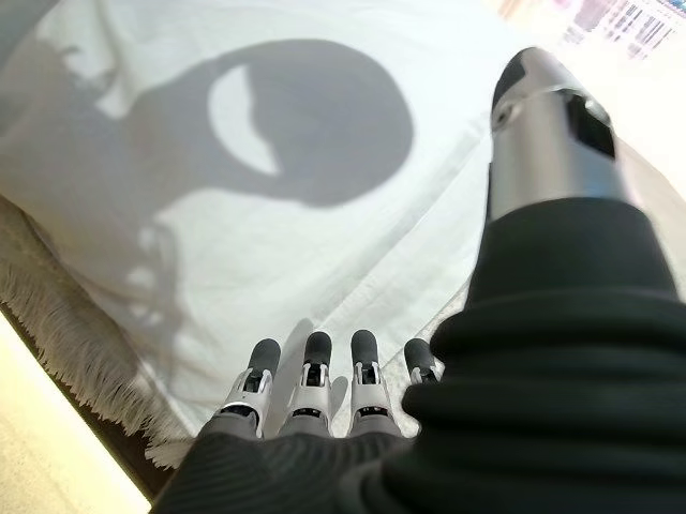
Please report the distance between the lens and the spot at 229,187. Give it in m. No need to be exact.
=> Roughly 0.22 meters.
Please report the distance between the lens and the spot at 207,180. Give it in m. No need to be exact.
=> Roughly 0.22 meters.
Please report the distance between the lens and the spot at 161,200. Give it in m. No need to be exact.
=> Roughly 0.22 meters.
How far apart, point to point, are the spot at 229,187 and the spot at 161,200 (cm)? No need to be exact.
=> Roughly 5 centimeters.
